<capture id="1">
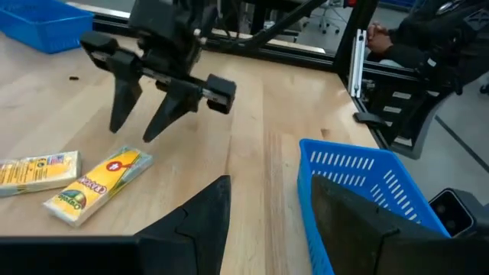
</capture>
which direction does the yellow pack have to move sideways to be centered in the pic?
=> Right.
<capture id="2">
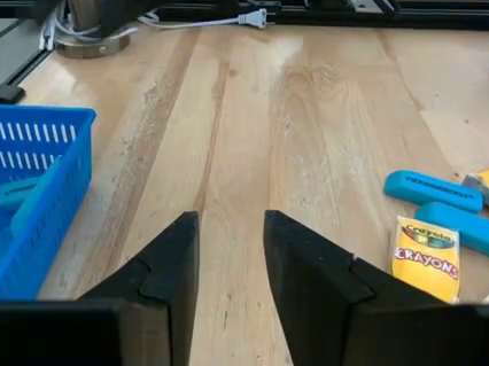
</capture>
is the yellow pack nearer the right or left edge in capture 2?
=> Right.
